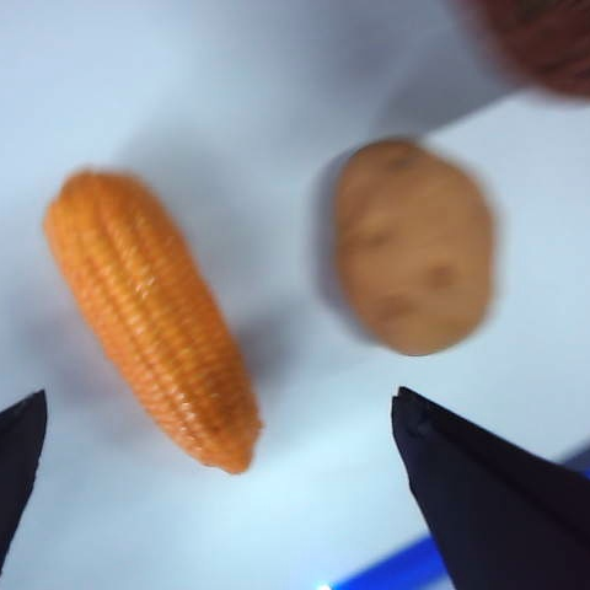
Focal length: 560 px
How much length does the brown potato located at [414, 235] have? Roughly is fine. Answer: Approx. 0.09 metres.
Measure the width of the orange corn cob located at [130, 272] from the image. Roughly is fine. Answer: Approx. 0.05 metres.
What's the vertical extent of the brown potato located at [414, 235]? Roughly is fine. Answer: Approx. 0.06 metres.
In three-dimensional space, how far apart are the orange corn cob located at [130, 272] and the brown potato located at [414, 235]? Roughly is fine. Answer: Approx. 0.11 metres.
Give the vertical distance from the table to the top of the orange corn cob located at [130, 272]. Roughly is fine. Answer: Approx. 0.06 metres.
